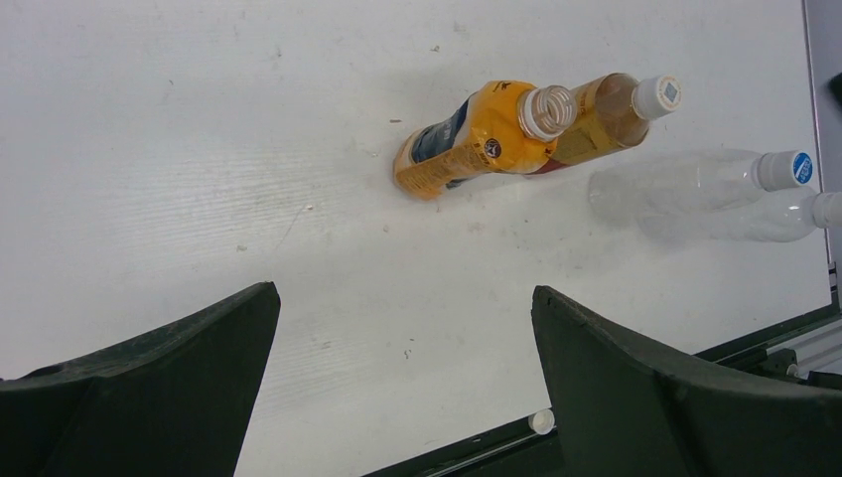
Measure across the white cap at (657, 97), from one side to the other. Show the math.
Real size ≈ 3.0 cm
Edge pixels: (650, 77), (663, 115)
Size in pixels = √((663 - 650)² + (115 - 77)²) = 40 px
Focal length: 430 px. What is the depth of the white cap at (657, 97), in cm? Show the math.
Depth = focal length · real size / size in pixels = 430 · 3.0 / 40 = 32.2 cm
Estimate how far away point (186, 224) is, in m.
0.37
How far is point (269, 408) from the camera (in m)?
0.39
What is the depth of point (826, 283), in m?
0.70
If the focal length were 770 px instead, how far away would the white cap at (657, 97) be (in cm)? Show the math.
Depth = focal length · real size / size in pixels = 770 · 3.0 / 40 = 57.8 cm
